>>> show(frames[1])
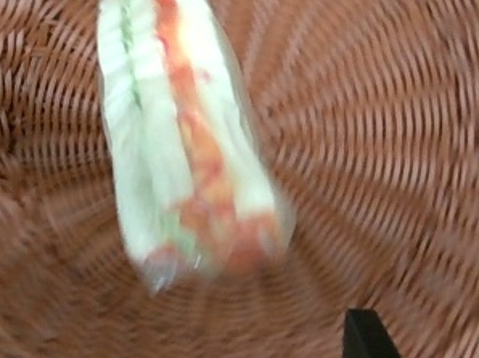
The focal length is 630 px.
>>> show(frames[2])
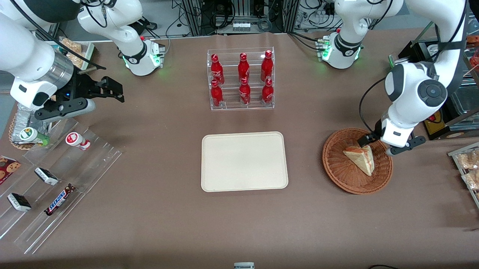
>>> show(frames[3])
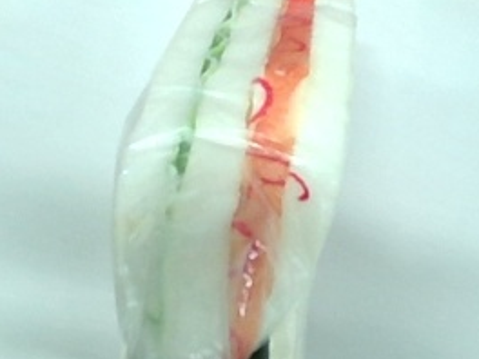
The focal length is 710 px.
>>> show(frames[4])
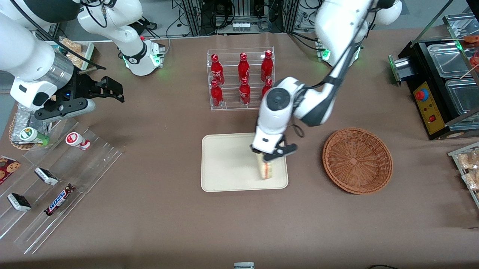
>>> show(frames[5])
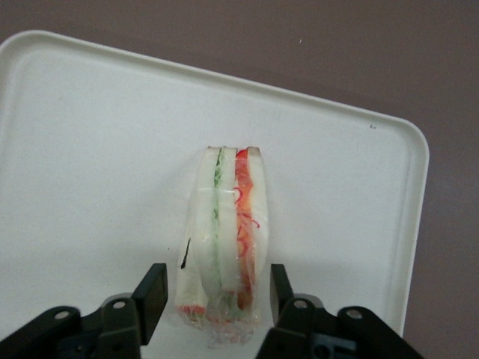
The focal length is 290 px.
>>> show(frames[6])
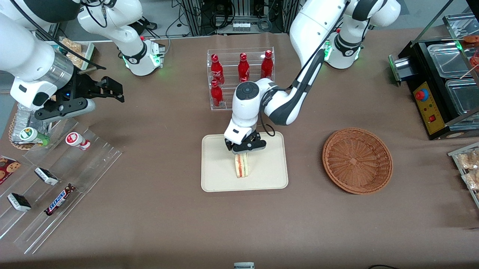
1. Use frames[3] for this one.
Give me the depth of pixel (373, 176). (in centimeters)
28.2 centimetres
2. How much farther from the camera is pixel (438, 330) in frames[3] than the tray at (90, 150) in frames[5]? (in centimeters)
5.6 centimetres
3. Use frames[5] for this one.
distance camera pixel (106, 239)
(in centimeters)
23.6 centimetres
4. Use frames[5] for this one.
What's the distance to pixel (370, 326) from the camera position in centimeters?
9.9 centimetres
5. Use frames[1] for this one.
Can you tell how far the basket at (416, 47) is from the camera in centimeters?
29.6 centimetres
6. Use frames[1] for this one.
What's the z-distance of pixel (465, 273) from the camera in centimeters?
29.5 centimetres
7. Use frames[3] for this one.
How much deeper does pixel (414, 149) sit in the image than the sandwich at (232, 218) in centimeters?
14.5 centimetres
